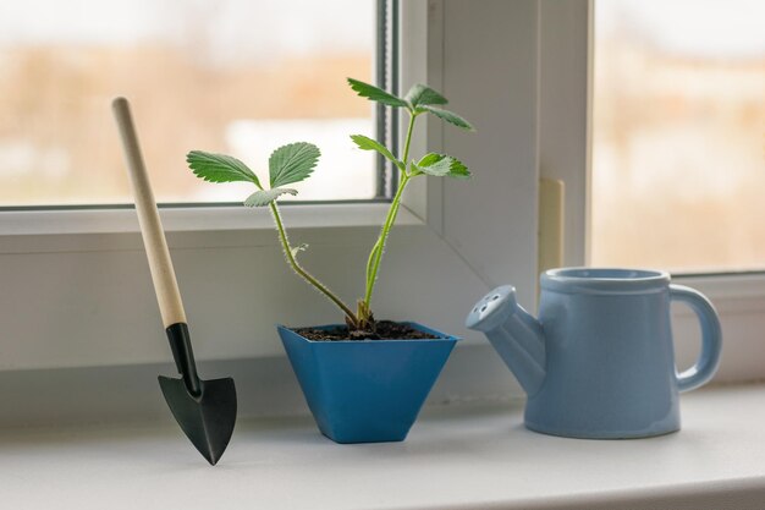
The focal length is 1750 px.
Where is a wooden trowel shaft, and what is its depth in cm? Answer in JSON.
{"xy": [149, 220], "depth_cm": 97.8}
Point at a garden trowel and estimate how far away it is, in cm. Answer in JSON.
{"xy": [186, 391], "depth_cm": 96.3}
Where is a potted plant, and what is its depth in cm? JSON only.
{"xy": [361, 347], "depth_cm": 96.3}
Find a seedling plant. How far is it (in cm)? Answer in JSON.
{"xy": [308, 159], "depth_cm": 98.7}
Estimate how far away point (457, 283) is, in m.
1.091
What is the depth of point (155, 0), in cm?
105.9
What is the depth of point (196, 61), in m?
1.074
